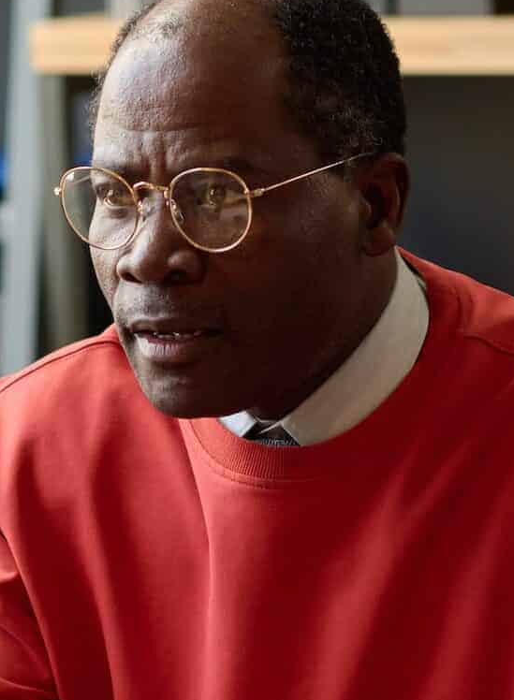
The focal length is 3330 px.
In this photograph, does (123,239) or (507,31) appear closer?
(123,239)

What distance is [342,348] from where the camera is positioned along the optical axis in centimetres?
252

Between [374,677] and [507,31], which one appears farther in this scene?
[507,31]

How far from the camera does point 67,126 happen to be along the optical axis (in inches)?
160

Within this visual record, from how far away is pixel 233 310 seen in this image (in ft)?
7.67

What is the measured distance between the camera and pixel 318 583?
2443 mm

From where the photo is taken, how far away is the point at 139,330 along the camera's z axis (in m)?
2.36

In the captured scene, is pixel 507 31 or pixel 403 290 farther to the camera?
pixel 507 31

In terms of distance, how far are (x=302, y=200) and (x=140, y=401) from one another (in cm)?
35

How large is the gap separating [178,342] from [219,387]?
49 mm

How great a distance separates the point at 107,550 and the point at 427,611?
0.93ft

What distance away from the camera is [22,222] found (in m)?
4.13

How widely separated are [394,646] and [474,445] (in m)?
0.16

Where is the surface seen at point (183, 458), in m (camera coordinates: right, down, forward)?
(-0.06, 0.08, 2.60)

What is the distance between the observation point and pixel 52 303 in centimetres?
414

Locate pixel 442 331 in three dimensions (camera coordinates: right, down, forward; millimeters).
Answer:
(140, -14, 2518)

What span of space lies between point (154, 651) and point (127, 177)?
1.28 ft

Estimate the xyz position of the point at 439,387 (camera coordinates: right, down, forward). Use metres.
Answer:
(0.14, 0.03, 2.48)

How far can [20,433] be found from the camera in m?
2.65

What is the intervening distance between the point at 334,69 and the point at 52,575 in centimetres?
46

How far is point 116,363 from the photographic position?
270cm
